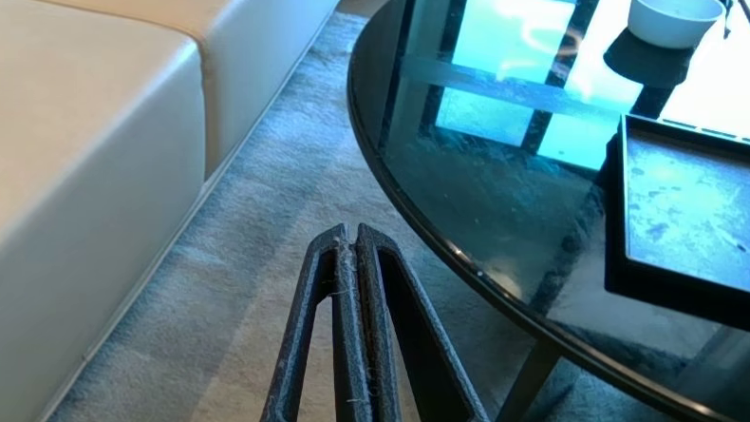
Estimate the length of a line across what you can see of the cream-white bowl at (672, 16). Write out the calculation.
Actual size ≈ 10.4 cm
Edge pixels: (630, 4), (709, 27)
Size in the image = √((709 - 630)² + (27 - 4)²) = 82 px
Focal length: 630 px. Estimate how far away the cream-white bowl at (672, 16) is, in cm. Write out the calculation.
Depth = focal length · actual size / size in the image = 630 · 10.4 / 82 = 79.9 cm
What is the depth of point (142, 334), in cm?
102.6
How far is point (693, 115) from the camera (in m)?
0.737
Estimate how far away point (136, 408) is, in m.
0.929
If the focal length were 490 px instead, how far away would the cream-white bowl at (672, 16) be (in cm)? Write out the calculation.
Depth = focal length · actual size / size in the image = 490 · 10.4 / 82 = 62.1 cm
